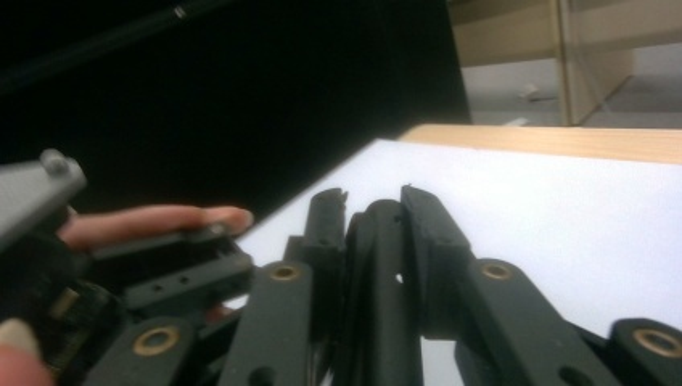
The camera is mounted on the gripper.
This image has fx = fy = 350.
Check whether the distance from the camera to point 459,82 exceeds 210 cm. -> No.
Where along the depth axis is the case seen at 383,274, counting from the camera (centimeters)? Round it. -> The depth is 8 cm.
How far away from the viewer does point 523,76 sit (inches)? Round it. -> Point 523,76 sits about 82 in away.
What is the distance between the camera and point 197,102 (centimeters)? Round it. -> It's roughly 100 cm from the lens.
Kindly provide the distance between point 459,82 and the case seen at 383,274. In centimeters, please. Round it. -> Estimated: 143 cm.
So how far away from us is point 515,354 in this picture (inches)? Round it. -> It's roughly 2 in from the lens.
